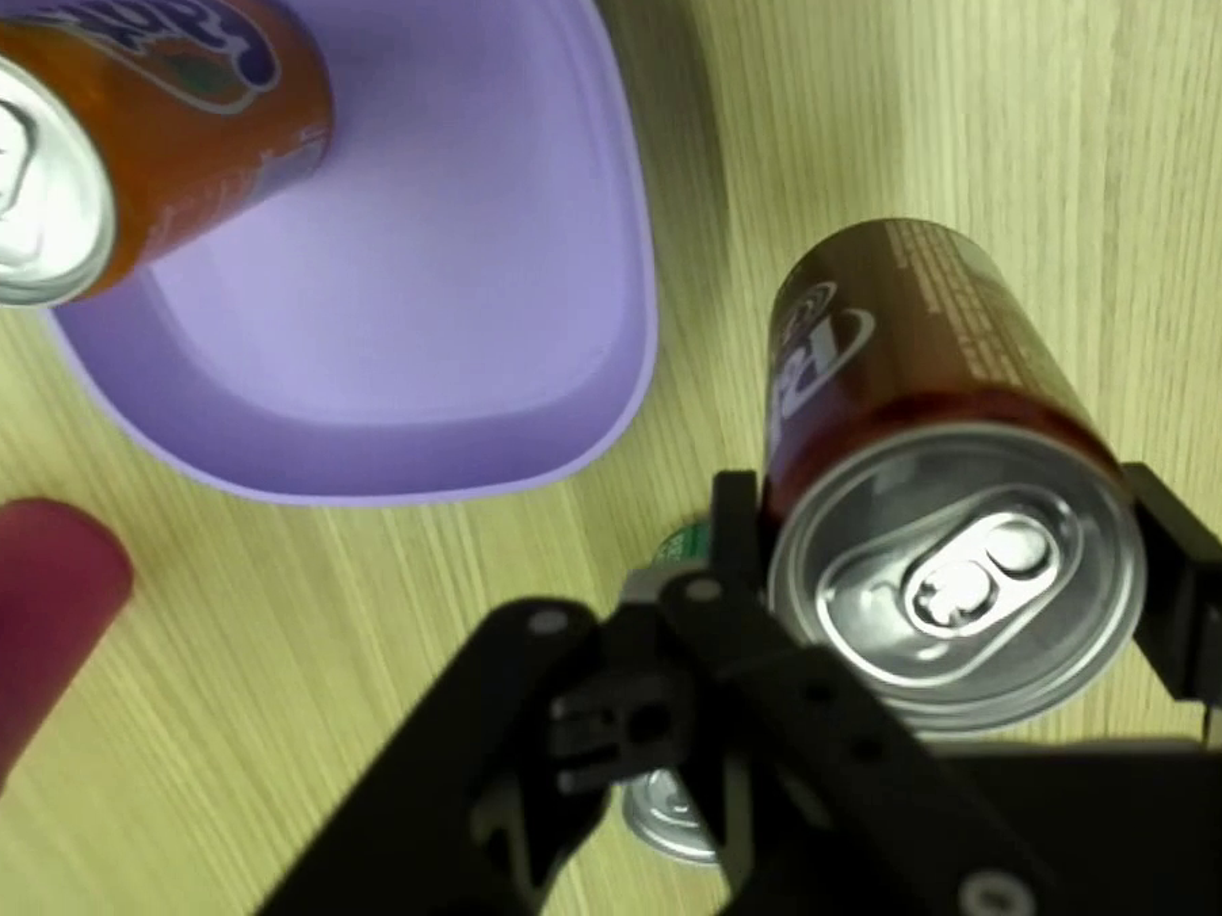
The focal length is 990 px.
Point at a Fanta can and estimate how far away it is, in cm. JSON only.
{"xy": [212, 117], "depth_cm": 22.5}
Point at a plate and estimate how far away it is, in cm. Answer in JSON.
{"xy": [416, 237], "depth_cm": 30.8}
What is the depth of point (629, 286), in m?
0.310
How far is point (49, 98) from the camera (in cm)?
18.6
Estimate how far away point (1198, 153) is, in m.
0.290
